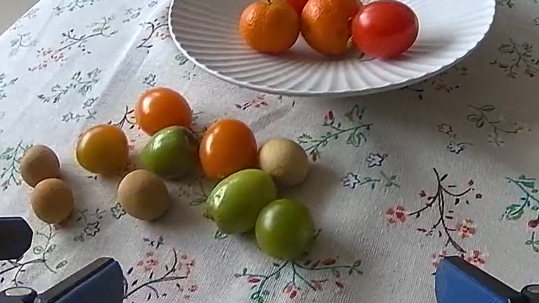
The true width of the oval green fruit at pixel (x=241, y=195) is 2.4 centimeters.
A gripper closing on the tomato at pixel (x=386, y=28) needs an opening of about 3.7 centimeters.
From the viewpoint of this photo, the oval green fruit at pixel (x=241, y=195) is 22.1 centimeters away.
At its longest, the oval green fruit at pixel (x=241, y=195) measures roughly 3.3 centimeters.
